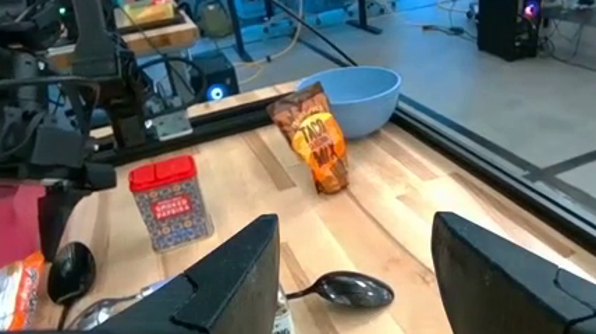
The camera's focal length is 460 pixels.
**When the small red spice tin at [165, 187] is the comparison point, does the blue bowl at [359, 86] sit closer to the camera or farther from it?**
farther

**In the robot's view, is the small red spice tin at [165, 187] wider than 10 cm? Answer yes or no.**
no

**Which vertical direction in the frame gets the blue bowl at [359, 86] over to the small red spice tin at [165, 187]?**
down

**Horizontal direction for moving the small red spice tin at [165, 187] to the small orange-brown packet? (left/right)**
right

